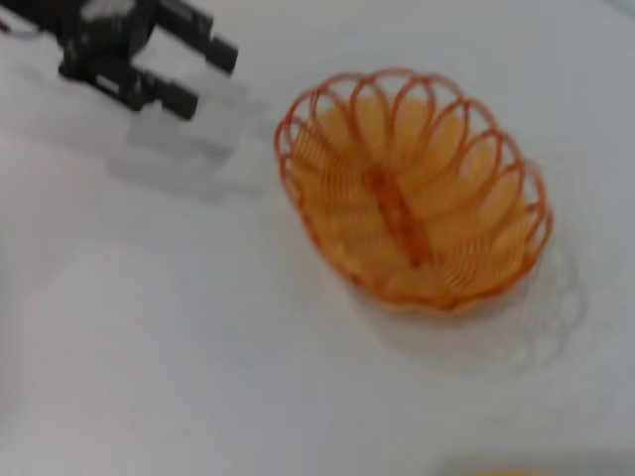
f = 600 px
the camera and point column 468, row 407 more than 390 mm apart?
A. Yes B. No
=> B. No
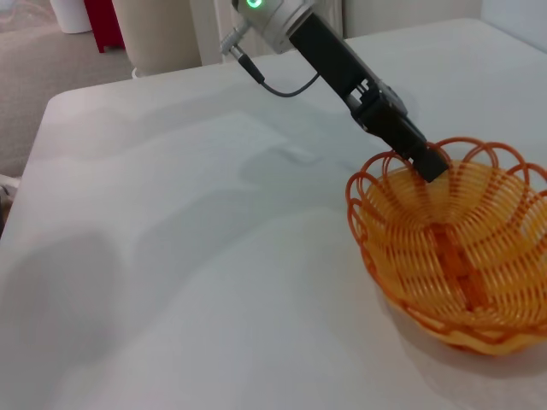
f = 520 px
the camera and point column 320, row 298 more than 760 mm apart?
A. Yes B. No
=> B. No
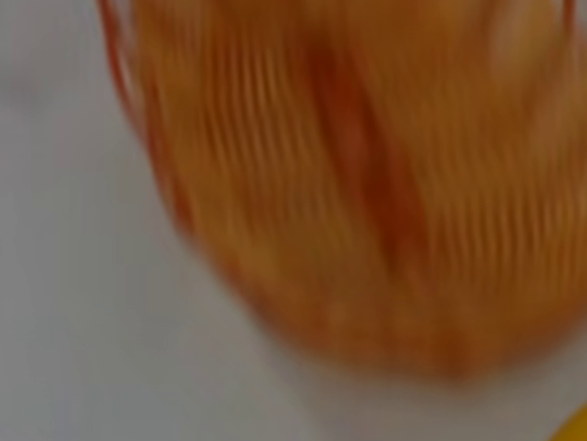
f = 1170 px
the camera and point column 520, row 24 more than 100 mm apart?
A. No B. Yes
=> B. Yes
